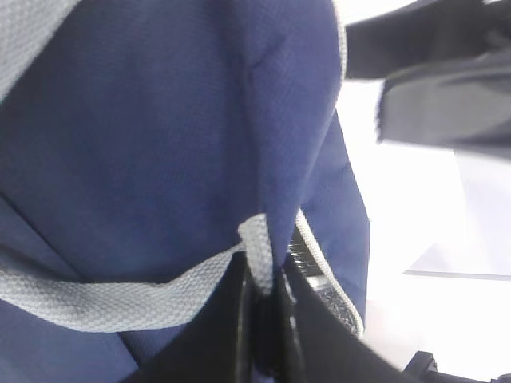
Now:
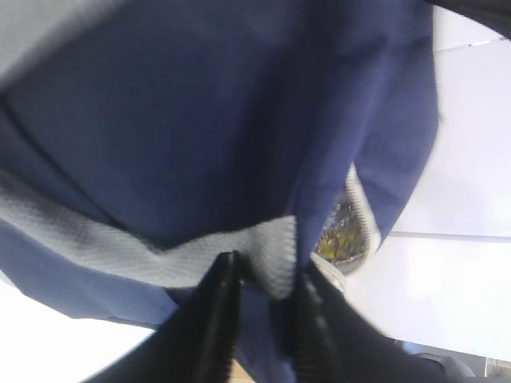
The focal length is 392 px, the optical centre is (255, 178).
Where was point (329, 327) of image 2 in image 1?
on the gripper
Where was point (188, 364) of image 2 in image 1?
on the gripper
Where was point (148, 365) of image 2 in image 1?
on the gripper
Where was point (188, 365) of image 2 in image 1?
on the gripper
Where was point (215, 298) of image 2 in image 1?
on the gripper
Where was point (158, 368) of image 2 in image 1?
on the gripper
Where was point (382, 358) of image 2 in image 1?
on the gripper
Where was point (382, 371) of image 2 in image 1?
on the gripper
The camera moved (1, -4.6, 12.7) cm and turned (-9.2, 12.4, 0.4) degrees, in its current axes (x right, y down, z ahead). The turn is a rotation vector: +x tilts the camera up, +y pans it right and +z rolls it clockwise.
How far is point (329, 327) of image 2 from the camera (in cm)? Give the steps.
Same point in image 1: it moves with the camera, so can't triangulate
Estimated depth ≈ 7.5 cm
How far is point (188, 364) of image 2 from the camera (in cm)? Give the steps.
Same point in image 1: it moves with the camera, so can't triangulate
Estimated depth ≈ 6.6 cm
